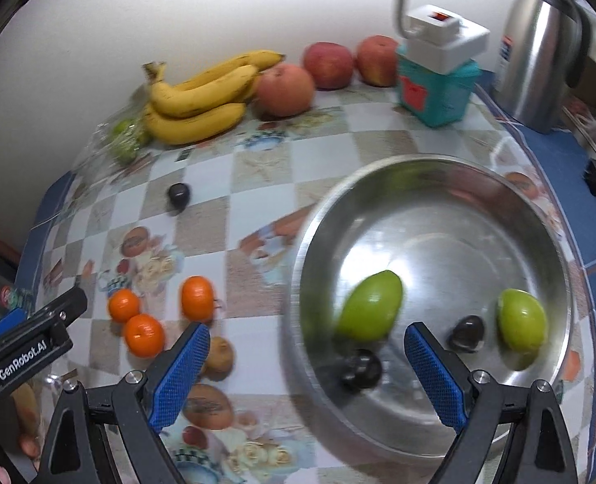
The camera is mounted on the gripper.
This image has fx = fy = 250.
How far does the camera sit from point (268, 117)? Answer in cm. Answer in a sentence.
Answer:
The range from the camera to point (268, 117) is 30.5 centimetres.
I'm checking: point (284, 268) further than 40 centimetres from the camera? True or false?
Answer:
False
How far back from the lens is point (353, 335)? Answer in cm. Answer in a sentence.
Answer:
The estimated depth of point (353, 335) from the camera is 14.8 centimetres.
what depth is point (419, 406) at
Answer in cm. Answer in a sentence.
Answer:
The camera sees point (419, 406) at a depth of 13.7 centimetres.
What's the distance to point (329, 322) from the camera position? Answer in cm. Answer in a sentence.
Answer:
Point (329, 322) appears at a camera distance of 17.4 centimetres.
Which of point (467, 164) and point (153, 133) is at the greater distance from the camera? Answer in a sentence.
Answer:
Of point (467, 164) and point (153, 133), the camera is farther from point (153, 133).
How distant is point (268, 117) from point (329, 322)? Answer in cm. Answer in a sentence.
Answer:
Measured in 3D, the distance from point (329, 322) to point (268, 117) is 26.6 centimetres.
